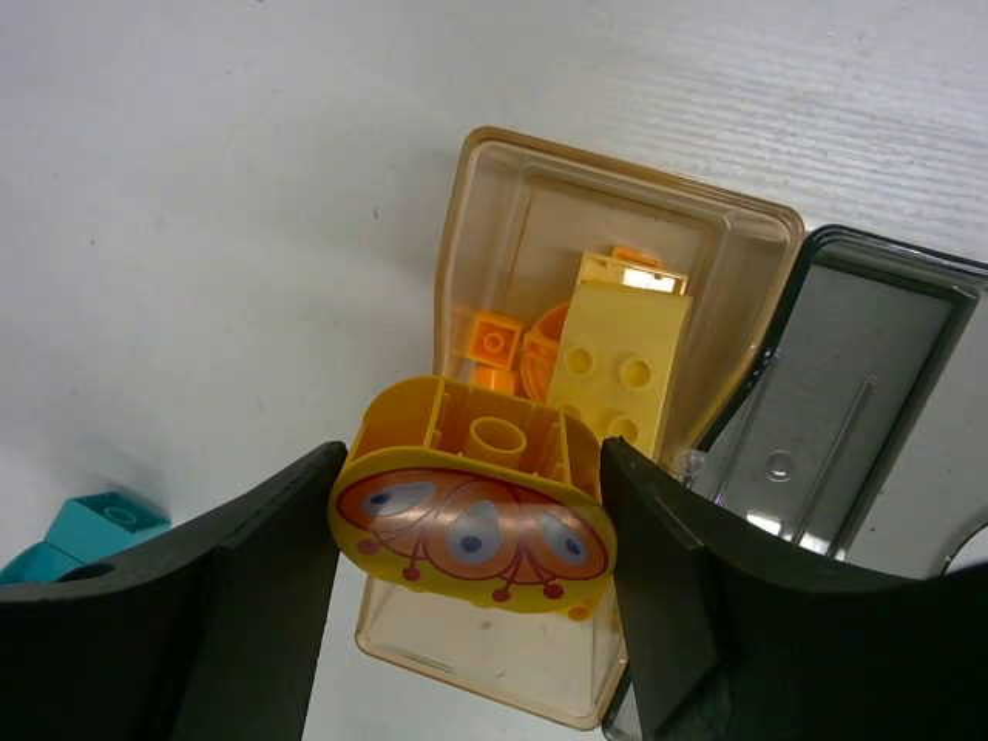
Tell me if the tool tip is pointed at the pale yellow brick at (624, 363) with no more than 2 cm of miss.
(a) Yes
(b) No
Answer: b
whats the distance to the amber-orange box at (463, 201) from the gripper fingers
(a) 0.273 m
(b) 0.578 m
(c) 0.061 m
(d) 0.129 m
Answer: c
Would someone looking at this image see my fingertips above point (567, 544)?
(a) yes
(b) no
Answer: a
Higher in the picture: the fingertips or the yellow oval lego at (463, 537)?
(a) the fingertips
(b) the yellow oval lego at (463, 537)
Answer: a
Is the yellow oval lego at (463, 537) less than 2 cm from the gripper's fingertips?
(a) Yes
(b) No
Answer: b
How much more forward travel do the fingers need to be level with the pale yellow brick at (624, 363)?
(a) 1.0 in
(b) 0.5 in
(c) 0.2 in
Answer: a
